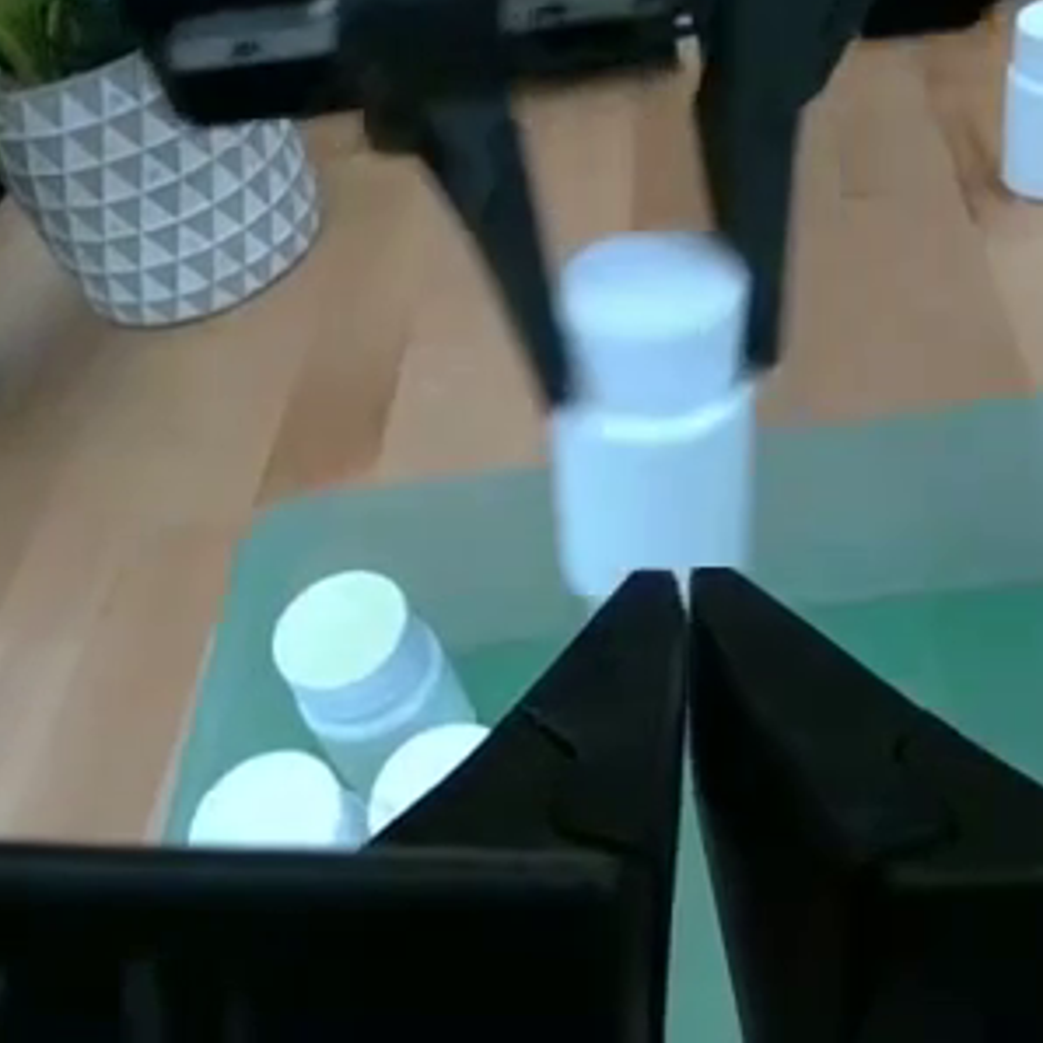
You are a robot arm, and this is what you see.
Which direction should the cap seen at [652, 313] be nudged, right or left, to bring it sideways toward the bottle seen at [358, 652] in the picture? left
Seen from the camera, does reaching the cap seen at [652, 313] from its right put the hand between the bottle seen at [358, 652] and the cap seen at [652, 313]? no
